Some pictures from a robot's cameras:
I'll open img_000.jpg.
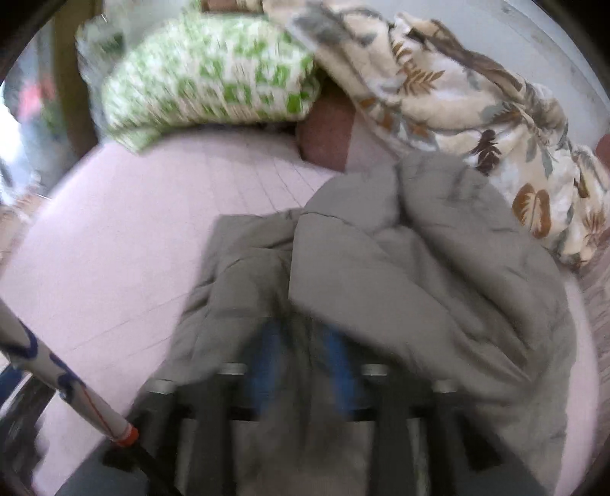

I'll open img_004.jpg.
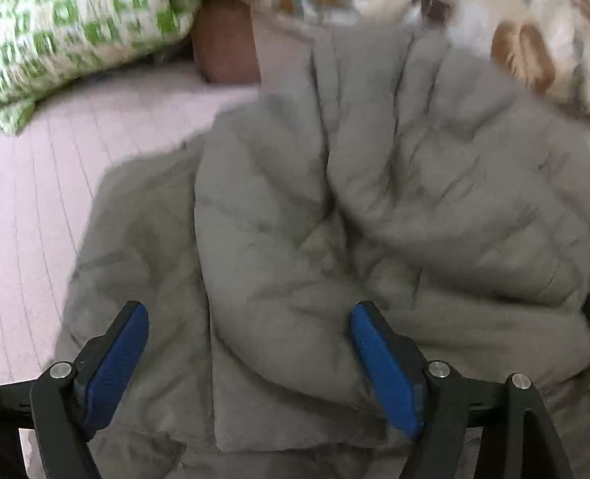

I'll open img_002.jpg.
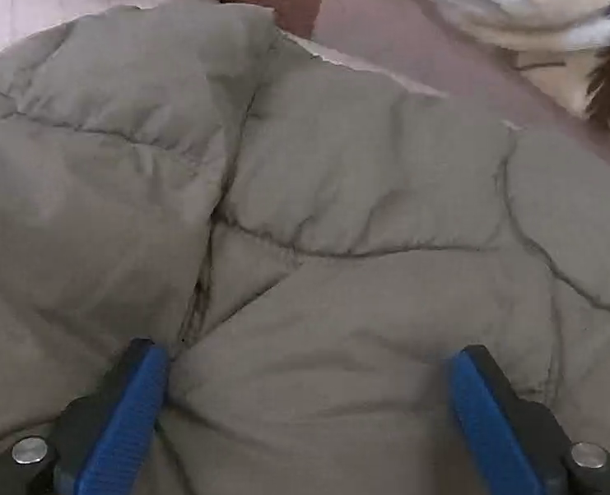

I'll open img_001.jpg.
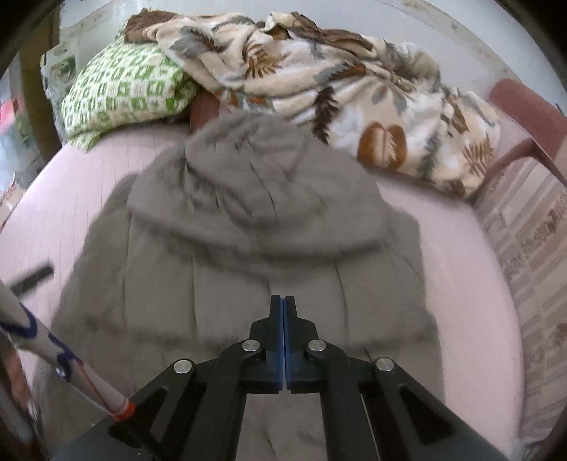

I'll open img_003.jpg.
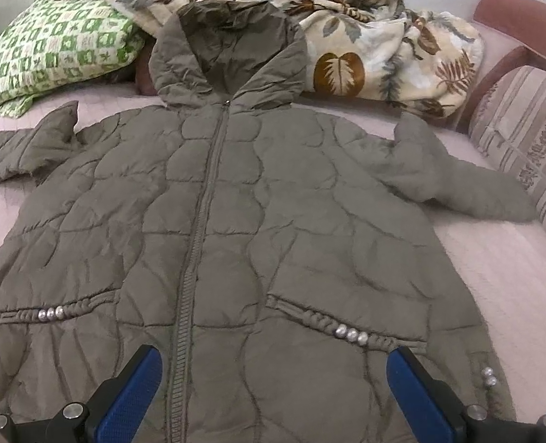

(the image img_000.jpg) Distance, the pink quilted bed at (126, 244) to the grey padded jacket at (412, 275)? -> I'd say 29.4cm.
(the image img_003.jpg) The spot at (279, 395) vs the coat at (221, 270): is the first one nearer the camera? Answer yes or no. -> yes
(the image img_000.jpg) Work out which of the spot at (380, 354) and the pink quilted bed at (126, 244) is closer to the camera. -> The spot at (380, 354) is in front.
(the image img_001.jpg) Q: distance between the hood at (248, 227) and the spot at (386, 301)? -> Just about 15.6cm.
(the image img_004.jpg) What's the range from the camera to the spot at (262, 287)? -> The spot at (262, 287) sits about 11.2cm away.
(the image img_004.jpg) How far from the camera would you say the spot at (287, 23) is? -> Estimated at 30.3cm.
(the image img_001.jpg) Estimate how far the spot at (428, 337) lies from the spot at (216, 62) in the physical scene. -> Roughly 57.9cm in a straight line.
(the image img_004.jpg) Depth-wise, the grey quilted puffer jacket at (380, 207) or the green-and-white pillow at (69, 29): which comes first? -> The grey quilted puffer jacket is closer.
